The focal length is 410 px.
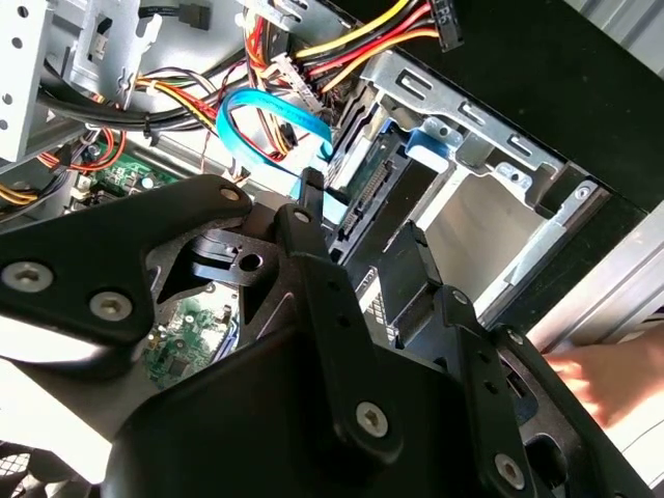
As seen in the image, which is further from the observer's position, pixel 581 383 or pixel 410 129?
pixel 581 383

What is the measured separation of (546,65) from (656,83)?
38 mm

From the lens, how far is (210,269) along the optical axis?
0.108 metres

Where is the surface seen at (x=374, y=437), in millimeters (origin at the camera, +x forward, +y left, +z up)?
(62, -7, -29)

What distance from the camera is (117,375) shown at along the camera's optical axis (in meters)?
0.067

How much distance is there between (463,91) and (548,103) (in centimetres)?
2.8

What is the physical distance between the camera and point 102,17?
0.219 meters

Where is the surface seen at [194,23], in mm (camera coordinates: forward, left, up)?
(267, 89, 147)

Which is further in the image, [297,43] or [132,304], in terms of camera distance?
[297,43]

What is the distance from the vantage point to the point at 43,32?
133 millimetres

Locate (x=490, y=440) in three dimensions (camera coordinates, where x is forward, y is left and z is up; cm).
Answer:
(7.4, -2.9, -3.5)

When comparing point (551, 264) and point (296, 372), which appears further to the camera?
point (551, 264)

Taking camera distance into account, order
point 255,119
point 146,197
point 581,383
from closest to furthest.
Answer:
point 146,197 → point 255,119 → point 581,383

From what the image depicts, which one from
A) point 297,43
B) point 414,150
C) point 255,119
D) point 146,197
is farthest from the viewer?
point 255,119

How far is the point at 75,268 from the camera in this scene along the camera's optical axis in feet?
0.223

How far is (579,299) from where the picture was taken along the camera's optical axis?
39.1 cm

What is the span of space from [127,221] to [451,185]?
127 mm

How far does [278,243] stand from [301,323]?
1.20 inches

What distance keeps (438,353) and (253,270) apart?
5.3 cm

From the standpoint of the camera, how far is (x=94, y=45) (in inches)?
8.87

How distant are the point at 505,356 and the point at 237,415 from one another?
0.081 m

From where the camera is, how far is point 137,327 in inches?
2.56

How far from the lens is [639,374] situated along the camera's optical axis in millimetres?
390
